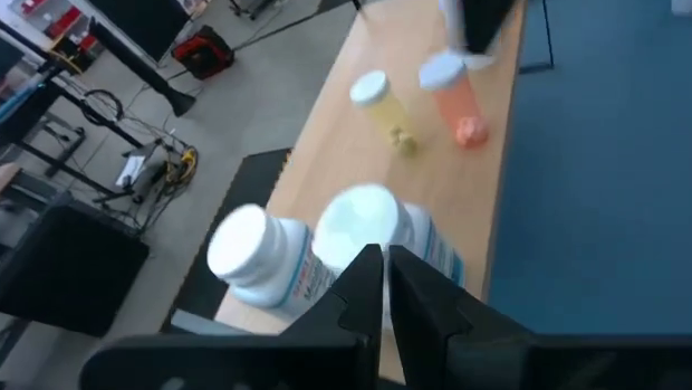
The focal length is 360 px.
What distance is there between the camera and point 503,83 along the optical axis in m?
0.26

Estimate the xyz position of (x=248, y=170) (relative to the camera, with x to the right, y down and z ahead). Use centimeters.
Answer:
(-59.9, -15.0, 223.0)

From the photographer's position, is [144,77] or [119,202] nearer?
[119,202]

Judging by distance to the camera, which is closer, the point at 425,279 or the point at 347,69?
the point at 425,279

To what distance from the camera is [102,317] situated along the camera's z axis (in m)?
2.06

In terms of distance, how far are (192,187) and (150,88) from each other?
1.99 meters

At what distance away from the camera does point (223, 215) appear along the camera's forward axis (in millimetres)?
2105

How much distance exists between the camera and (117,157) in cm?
322.2

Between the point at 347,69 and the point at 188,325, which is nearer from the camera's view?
the point at 188,325

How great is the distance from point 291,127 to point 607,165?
6.603 ft

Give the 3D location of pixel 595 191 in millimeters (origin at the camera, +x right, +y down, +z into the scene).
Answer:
(230, -3, 326)

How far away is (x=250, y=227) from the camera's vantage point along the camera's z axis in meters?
0.18

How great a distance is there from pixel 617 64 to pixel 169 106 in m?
3.86

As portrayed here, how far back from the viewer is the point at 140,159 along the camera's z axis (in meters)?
2.86

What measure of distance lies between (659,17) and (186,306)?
6.557ft

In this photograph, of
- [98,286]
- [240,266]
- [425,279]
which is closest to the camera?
[425,279]

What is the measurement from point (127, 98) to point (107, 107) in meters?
1.14

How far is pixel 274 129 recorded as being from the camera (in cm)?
233.6

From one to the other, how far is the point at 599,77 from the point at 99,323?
2519mm

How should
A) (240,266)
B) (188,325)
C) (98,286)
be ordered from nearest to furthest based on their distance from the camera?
(240,266) < (188,325) < (98,286)

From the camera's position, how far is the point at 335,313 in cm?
6.3

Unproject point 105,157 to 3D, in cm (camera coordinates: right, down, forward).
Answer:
(-225.7, -35.6, 340.5)

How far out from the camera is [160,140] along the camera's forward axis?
2.90m
